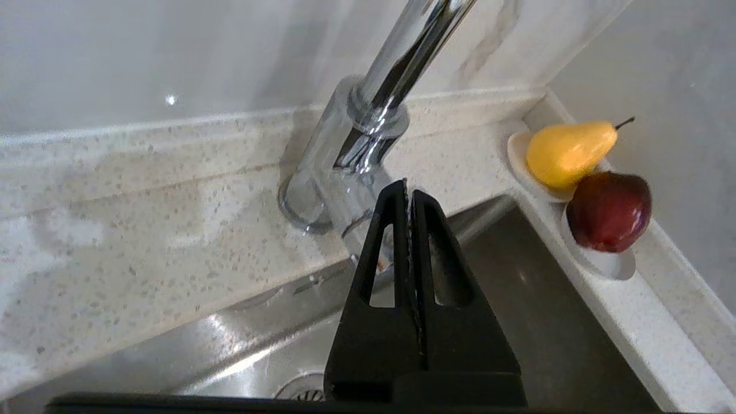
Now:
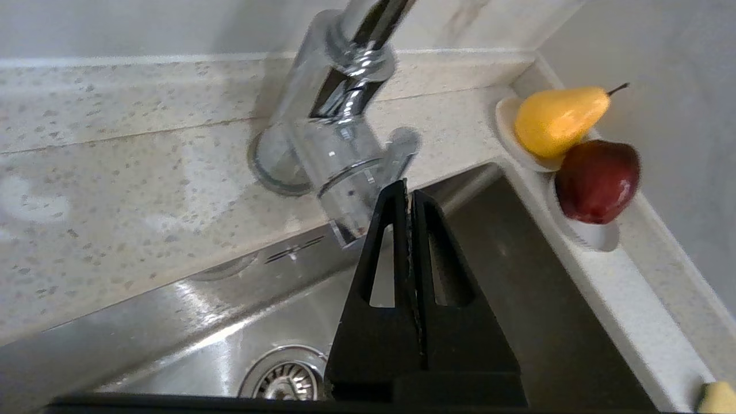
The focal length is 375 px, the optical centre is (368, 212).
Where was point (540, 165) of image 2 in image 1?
[553, 196]
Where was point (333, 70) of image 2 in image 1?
[354, 129]
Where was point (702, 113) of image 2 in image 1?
[710, 144]
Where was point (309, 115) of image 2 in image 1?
[334, 165]
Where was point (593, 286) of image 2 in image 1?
[610, 315]
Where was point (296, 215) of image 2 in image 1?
[321, 251]
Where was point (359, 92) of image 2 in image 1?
[377, 144]
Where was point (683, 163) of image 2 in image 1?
[695, 192]
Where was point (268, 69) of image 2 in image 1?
[296, 121]
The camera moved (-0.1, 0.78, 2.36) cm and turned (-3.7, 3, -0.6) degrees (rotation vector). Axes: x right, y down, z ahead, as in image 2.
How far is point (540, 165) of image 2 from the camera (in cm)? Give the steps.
In image 1: (553, 196)
Lens distortion: small
Corrected for the turn = (553, 196) rotated by (3.7, -3, 0.6) degrees = (530, 174)
Shift in x = 530 - 540 = -10 px
Pixels from centre = 530 - 368 = 162 px
Depth = (focal length × move right - pixels from centre × move ahead) / shift = (375 × (-0.1) - 162 × 2.36) / (-10) = (-37.5 - 382.32) / (-10) = -419.82 / (-10) = 42.0 cm
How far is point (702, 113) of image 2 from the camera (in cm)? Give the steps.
In image 1: (710, 144)
Lens distortion: small
Corrected for the turn = (710, 144) rotated by (3.7, -3, 0.6) degrees = (681, 126)
Shift in x = 681 - 702 = -21 px
Pixels from centre = 681 - 368 = 313 px
Depth = (focal length × move right - pixels from centre × move ahead) / shift = (375 × (-0.1) - 313 × 2.36) / (-21) = (-37.5 - 738.68) / (-21) = -776.18 / (-21) = 37.0 cm
